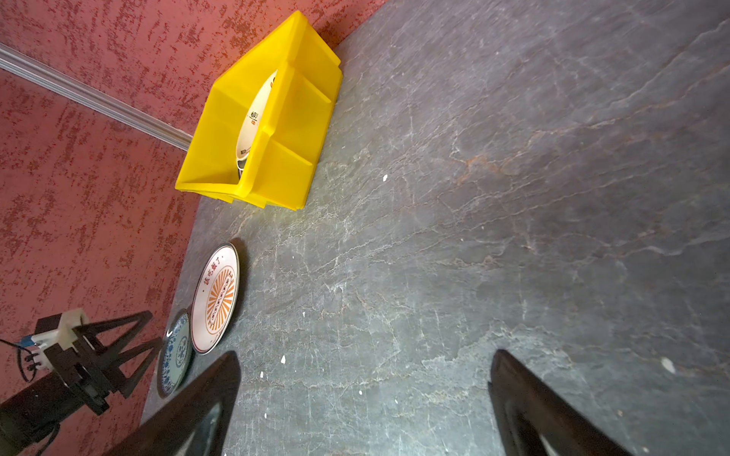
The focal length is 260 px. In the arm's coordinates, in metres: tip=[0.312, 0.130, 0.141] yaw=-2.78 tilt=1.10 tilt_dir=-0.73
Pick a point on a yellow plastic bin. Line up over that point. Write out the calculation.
Yellow plastic bin: pixel (284, 165)
Spot straight below the gripper: (478, 359)
Error right in the picture ≈ -0.184 m
Error up in the picture ≈ 0.214 m
Picture right, in the arm's axes = (cos(yaw), sin(yaw)) = (cos(-2.78), sin(-2.78)) = (-0.935, -0.354)
Picture up, in the arm's axes = (-sin(yaw), cos(yaw)) = (0.354, -0.935)
Move = error right × picture right + error up × picture up = -0.184 × (-0.935, -0.354) + 0.214 × (0.354, -0.935) = (0.248, -0.135) m
New position = tip + move = (0.312, 0.130) + (0.248, -0.135) = (0.560, -0.005) m
Distance to move = √(0.248² + (-0.135)²) = 0.282 m
Lined up before moving (within 0.02 m)? 0.282 ≥ 0.02, so no
